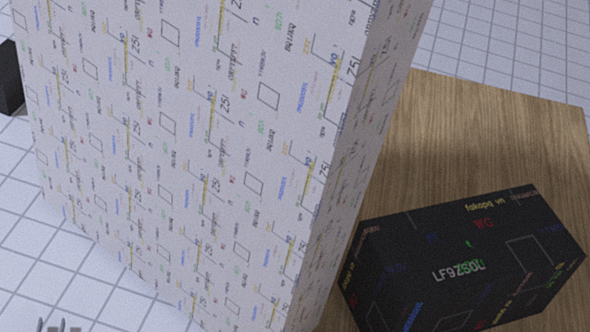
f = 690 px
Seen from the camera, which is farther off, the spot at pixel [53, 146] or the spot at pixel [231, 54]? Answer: the spot at pixel [53, 146]
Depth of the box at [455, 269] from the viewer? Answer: roughly 39.6 cm
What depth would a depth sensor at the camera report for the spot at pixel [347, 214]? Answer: roughly 33.5 cm
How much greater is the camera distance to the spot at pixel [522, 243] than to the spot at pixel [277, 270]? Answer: roughly 8.6 cm
